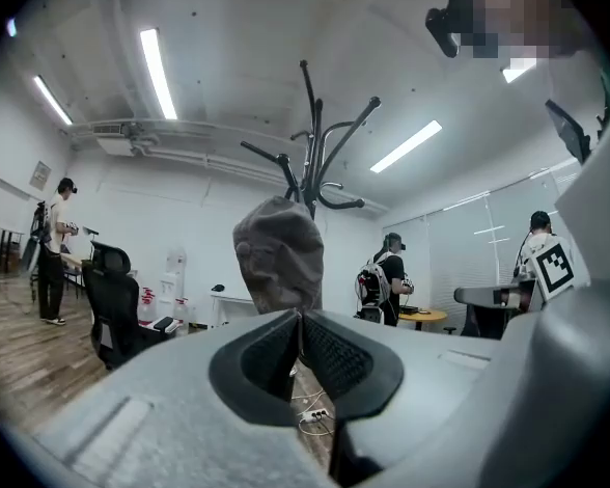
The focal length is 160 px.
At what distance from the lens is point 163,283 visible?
1906 millimetres

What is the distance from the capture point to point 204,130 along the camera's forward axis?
7.121 ft

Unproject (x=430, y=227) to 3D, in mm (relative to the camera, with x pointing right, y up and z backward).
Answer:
(2330, 267, -2479)

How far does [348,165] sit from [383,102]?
1.275 m

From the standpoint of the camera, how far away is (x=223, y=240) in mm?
2577

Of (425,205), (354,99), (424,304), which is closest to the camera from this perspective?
(354,99)

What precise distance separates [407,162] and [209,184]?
4045 millimetres

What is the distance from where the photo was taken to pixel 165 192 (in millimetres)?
2257

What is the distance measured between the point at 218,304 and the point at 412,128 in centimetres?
473.5

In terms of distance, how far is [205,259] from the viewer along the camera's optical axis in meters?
2.421

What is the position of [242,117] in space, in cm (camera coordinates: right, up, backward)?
(-119.8, 241.3, -233.9)

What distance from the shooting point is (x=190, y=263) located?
231.3 cm

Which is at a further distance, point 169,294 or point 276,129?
point 276,129

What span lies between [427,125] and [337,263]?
9.316 feet

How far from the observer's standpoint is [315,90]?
6.060ft

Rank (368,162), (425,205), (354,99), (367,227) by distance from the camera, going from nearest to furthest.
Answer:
(354,99) → (425,205) → (368,162) → (367,227)

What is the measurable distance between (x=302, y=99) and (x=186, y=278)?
11.923 ft

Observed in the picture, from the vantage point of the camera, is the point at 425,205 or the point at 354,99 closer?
the point at 354,99

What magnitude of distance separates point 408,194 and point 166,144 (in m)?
5.118

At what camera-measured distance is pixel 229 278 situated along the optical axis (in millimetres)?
2523

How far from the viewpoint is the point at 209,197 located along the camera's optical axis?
2.579 meters

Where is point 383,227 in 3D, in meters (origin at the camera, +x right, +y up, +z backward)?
(1.943, 0.381, -3.648)

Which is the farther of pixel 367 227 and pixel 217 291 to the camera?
pixel 367 227
